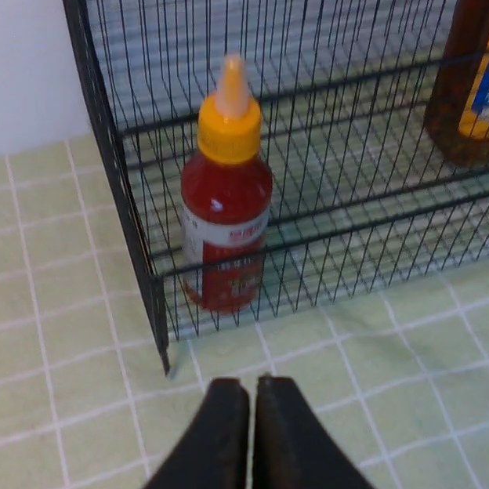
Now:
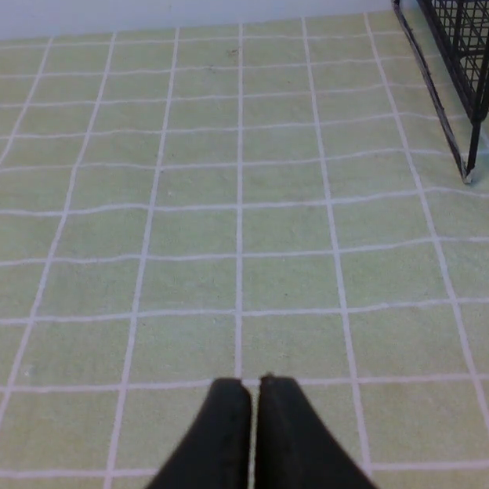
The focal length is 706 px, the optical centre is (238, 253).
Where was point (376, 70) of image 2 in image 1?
[85, 230]
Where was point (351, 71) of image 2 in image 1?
[62, 236]
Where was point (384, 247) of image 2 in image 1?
[106, 471]
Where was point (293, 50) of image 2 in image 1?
[4, 211]
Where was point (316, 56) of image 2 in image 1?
[27, 217]
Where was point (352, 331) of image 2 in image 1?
out of view
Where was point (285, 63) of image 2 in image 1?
out of view
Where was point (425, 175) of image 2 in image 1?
[135, 372]
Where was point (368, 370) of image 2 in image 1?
out of view
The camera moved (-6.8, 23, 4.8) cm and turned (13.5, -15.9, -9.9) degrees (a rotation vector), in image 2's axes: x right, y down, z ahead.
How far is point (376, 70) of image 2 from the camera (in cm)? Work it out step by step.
Match in image 1: (85, 230)
Lens distortion: small
Without the rotation = (85, 230) rotated by (-13.5, 15.9, 9.9) degrees = (274, 388)
Disparity in y = 388 - 70 = 318 px
Pixels from centre = 388 - 253 = 135 px
Depth = (focal length * move down - pixels from centre * move ahead) / disparity = (706 * 23 - 135 * 4.8) / 318 = (16238 - 648) / 318 = 15590 / 318 = 49.0 cm
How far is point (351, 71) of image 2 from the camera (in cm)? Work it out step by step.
Match in image 1: (62, 236)
Lens distortion: small
Without the rotation = (62, 236) rotated by (-13.5, 15.9, 9.9) degrees = (251, 390)
Disparity in y = 390 - 71 = 319 px
Pixels from centre = 390 - 253 = 137 px
Depth = (focal length * move down - pixels from centre * move ahead) / disparity = (706 * 23 - 137 * 4.8) / 319 = (16238 - 657.6) / 319 = 15580.4 / 319 = 48.8 cm
